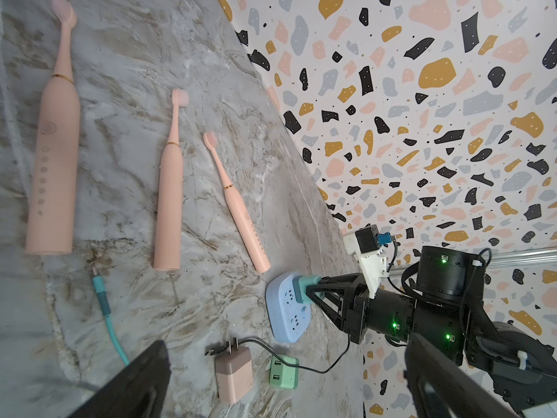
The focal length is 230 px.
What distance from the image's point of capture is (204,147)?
34.0 cm

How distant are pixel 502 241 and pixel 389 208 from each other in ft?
1.21

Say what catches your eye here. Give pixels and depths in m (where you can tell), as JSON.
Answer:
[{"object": "pink adapter", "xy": [233, 376], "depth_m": 0.266}, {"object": "black cable", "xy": [333, 362]}]

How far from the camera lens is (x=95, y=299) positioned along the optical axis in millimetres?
198

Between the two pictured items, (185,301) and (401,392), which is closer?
(185,301)

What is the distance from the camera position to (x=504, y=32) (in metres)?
0.42

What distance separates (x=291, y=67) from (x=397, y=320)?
509mm

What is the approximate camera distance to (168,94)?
1.010 feet

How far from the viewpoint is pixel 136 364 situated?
0.257ft

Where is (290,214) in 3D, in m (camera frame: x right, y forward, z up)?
(0.026, 0.512, -0.013)

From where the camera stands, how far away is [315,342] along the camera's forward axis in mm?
490

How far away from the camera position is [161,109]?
0.964 ft

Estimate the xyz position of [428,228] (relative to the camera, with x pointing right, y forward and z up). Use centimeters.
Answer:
(49.3, 75.5, -6.1)

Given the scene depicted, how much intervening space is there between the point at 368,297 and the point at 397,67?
0.44m

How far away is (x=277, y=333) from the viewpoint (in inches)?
14.57

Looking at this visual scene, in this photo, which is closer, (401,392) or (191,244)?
(191,244)

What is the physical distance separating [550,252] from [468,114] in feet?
1.82

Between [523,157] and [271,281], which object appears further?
[523,157]
